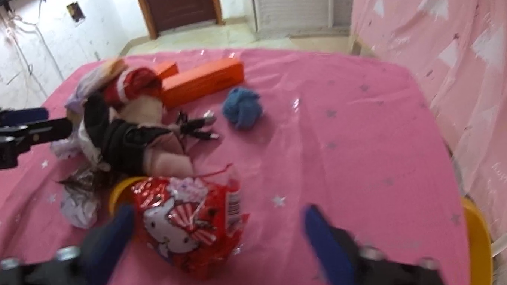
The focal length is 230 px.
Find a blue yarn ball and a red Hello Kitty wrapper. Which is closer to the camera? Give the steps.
Blue yarn ball: pixel (243, 110), depth ≈ 18.4 cm
Red Hello Kitty wrapper: pixel (193, 221), depth ≈ 11.0 cm
Comparison: 11.0 < 18.4
Closer to the camera: red Hello Kitty wrapper
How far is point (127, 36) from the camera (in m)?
2.474
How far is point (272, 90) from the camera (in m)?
0.226
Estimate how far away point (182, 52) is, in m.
0.325
